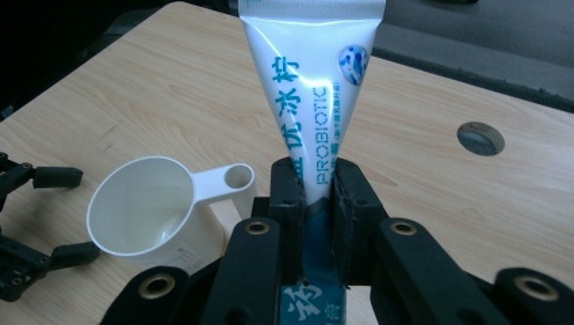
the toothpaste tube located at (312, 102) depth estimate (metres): 0.082
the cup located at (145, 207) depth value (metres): 0.248
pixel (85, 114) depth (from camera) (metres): 0.394
